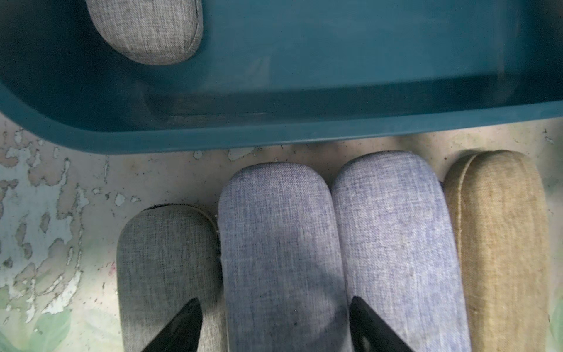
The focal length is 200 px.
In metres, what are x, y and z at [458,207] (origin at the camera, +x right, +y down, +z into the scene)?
(0.103, 0.011, 0.111)

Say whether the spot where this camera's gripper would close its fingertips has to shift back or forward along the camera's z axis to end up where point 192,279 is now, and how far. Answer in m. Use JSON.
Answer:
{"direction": "forward", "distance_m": 0.022}

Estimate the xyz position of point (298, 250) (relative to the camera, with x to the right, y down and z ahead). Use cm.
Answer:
(1.0, 2.8, 9.3)

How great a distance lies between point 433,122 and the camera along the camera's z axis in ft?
0.304

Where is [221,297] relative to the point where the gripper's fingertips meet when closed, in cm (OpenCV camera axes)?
(-3.5, 1.6, 3.0)

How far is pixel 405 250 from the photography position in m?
0.097

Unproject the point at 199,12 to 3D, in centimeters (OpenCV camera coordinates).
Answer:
(-4.8, -10.3, 12.4)

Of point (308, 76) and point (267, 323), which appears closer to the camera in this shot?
point (267, 323)

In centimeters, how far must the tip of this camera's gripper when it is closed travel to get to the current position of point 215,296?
4.8

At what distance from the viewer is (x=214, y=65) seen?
0.468ft

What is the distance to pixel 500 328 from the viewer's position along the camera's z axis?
4.13 inches

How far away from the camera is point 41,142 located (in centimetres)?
13.4

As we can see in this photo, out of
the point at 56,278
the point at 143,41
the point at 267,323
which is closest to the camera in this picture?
the point at 267,323

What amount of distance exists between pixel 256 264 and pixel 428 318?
8.8cm

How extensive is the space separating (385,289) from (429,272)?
0.024 metres

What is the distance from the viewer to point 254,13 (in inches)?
5.55

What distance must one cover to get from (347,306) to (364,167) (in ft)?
0.217

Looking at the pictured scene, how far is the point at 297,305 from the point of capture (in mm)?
91

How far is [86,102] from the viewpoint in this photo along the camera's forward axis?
0.109 meters

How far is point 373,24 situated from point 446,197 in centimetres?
13.4

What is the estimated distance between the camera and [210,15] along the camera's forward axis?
139 mm

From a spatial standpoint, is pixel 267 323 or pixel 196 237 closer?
pixel 267 323

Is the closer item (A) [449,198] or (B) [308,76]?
(A) [449,198]

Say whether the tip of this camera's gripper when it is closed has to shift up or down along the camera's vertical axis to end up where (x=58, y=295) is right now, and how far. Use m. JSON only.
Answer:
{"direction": "down", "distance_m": 0.022}

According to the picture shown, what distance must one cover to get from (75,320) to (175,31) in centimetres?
19.6

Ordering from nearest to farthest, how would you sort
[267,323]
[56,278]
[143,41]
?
[267,323], [143,41], [56,278]
